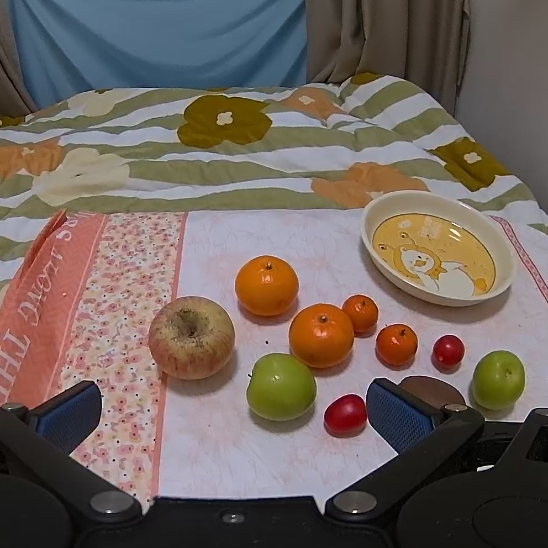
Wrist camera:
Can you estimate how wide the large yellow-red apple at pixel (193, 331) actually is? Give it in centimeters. Approx. 7.1 centimeters.
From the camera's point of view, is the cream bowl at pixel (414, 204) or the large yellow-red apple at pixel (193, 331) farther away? The cream bowl.
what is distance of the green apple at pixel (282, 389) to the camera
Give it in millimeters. Approx. 306 millimeters.
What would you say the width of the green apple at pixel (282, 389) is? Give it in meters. Approx. 0.054 meters.
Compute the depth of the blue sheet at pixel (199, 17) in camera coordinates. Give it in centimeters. Approx. 132.2 centimeters.
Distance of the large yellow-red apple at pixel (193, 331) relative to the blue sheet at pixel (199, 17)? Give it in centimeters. Approx. 146.2 centimeters.
